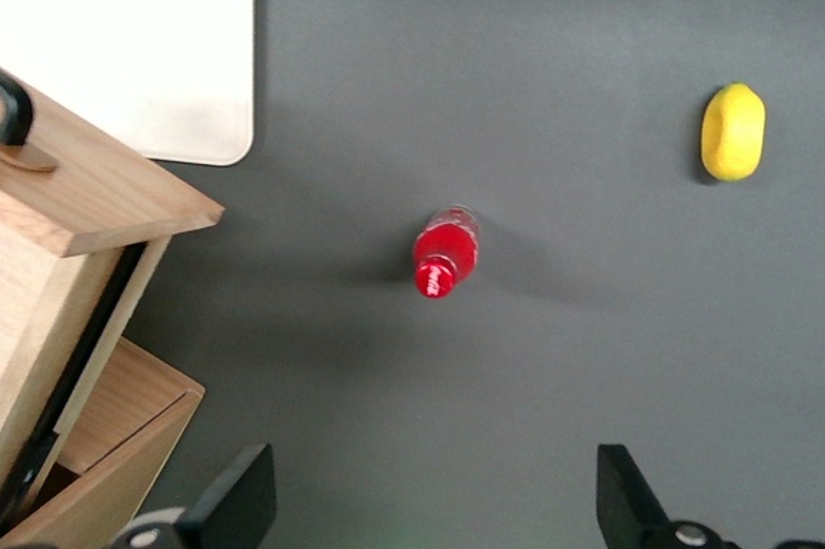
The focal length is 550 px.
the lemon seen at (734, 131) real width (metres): 0.055
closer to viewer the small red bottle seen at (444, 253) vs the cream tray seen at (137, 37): small red bottle
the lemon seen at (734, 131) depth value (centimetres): 47.6
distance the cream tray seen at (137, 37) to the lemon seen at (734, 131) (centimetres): 56.9
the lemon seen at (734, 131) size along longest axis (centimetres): 8.9
